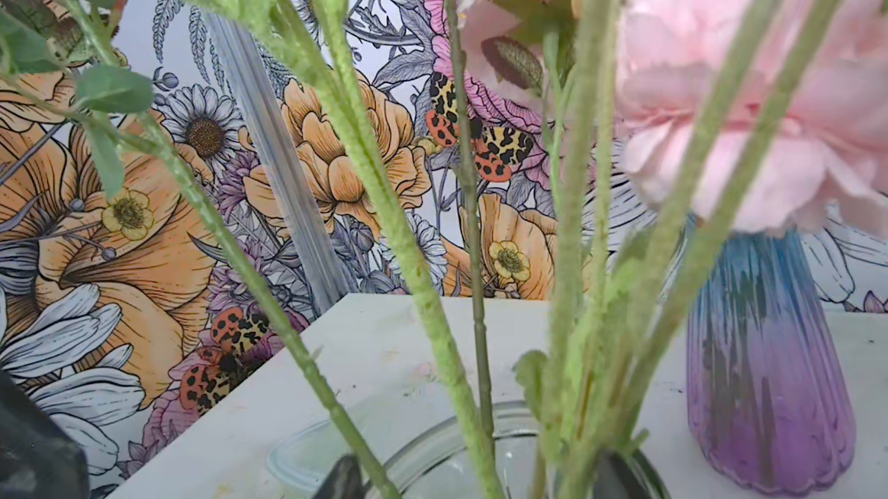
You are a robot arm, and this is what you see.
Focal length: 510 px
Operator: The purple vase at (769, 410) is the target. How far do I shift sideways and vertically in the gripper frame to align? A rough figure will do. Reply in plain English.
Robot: To center the purple vase at (769, 410) on the tool axis, the gripper moves 19 cm to the right and 18 cm down.
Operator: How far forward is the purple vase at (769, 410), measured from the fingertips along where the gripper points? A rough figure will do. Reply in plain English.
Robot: In the pointing direction, the distance still to close between the jaws and the purple vase is 17 cm.
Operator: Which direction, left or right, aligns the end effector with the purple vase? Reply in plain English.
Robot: To line up with the purple vase, the gripper must shift right.
